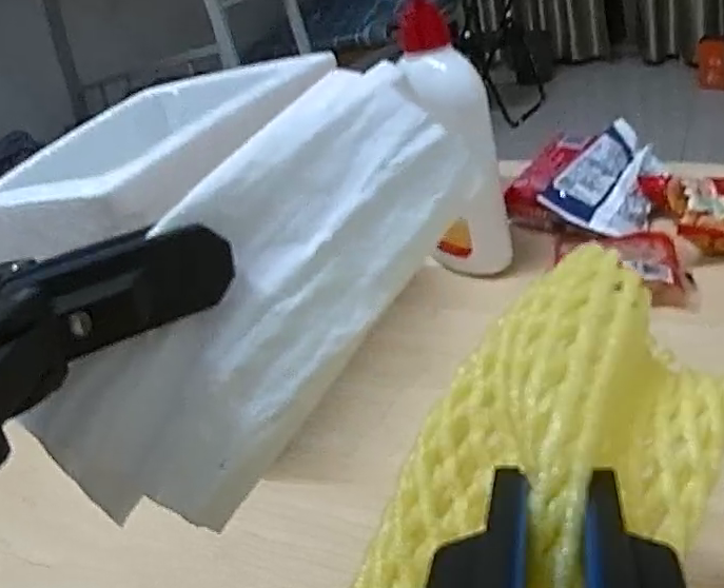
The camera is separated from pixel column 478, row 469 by 12 centimetres.
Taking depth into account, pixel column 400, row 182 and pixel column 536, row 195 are 27 centimetres apart.
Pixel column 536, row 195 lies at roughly 40 centimetres from the camera.
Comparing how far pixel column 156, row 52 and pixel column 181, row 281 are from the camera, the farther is pixel column 156, row 52.
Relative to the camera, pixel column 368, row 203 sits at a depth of 15 centimetres.
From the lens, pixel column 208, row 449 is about 14 centimetres away.
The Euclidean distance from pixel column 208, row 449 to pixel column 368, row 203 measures 7 centimetres.
